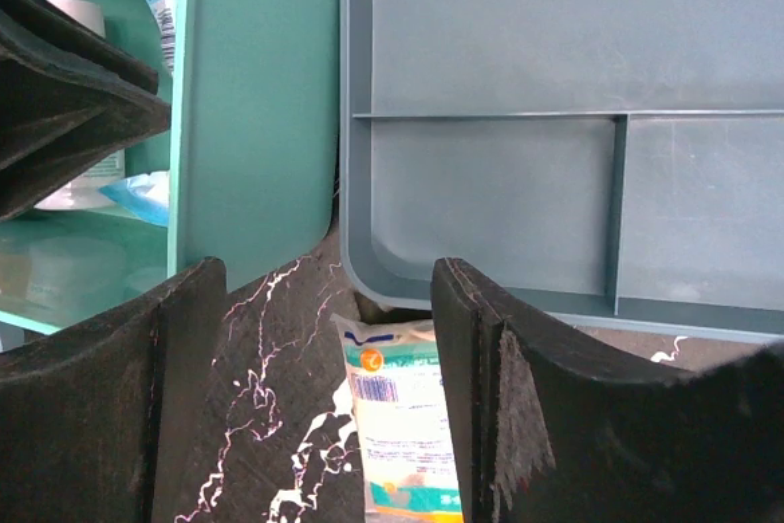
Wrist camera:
### Which direction word would guide someone correctly about where the small white bottle at (x=79, y=195) is relative to the white gauze packet at (x=392, y=358), left or right?
left

### If you numbered the white gauze packet at (x=392, y=358) and the small white bottle at (x=79, y=195) from left to right, which would get number 1: the small white bottle at (x=79, y=195) or the white gauze packet at (x=392, y=358)?
the small white bottle

### After turning the picture upside down, would the white gauze packet at (x=392, y=358) end up nearer the bottom edge than the small white bottle at (x=79, y=195)?
no

